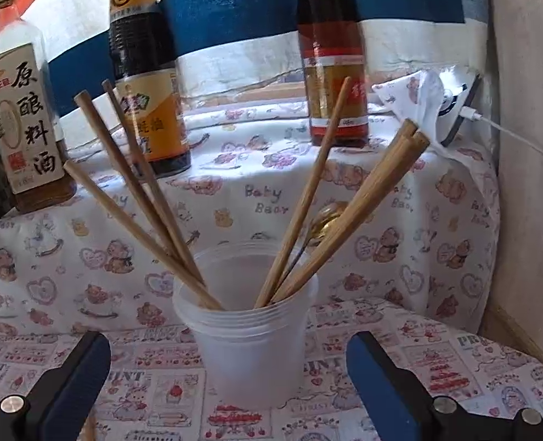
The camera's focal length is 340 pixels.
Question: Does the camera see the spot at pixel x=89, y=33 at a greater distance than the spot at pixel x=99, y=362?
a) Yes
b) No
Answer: a

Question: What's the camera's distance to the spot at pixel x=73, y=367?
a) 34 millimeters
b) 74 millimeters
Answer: b

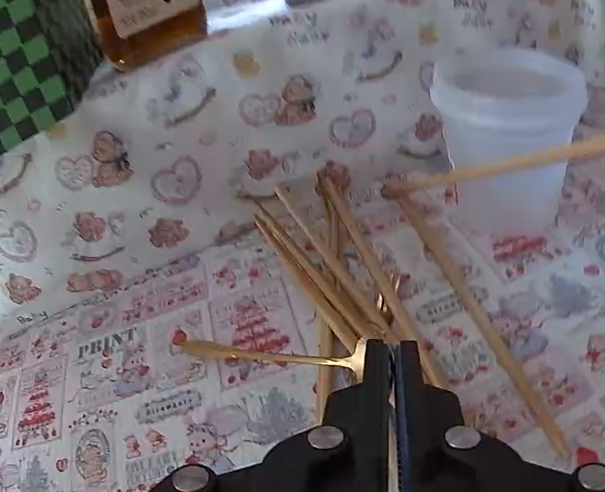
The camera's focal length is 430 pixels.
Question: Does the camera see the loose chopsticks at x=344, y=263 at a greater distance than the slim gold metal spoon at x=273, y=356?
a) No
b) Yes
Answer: b

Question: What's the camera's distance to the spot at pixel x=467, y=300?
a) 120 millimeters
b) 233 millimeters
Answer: b

